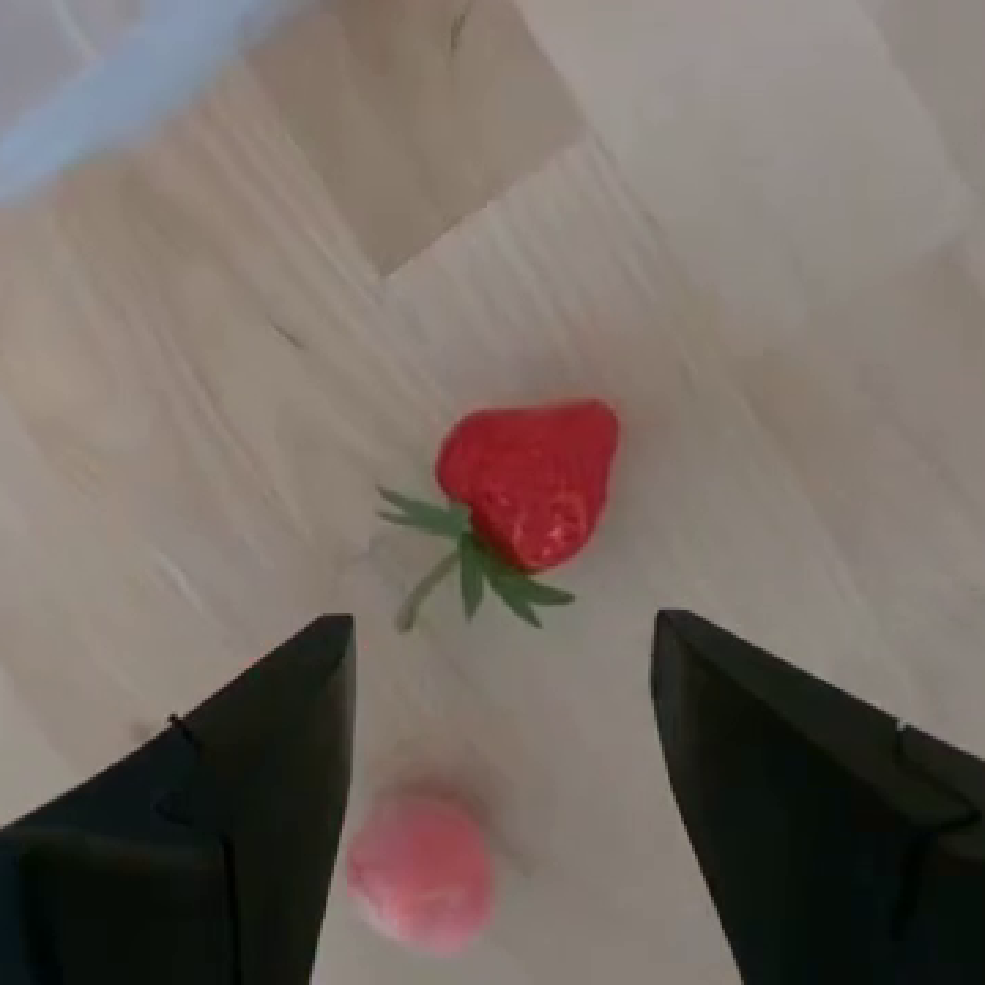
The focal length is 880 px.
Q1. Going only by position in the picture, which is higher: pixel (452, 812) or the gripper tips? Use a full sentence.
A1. In the picture, the gripper tips appear higher than pixel (452, 812).

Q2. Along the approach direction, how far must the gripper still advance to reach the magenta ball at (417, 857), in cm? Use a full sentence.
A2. The gripper's remaining advance to be level with the magenta ball at (417, 857) is 4.9 cm.

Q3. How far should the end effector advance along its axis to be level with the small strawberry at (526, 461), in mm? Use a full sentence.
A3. The approach depth from the fingertips to the small strawberry at (526, 461) is about 52 mm.

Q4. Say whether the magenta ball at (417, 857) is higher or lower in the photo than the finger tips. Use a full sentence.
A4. The magenta ball at (417, 857) is lower in the photo.

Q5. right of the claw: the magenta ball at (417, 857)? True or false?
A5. False

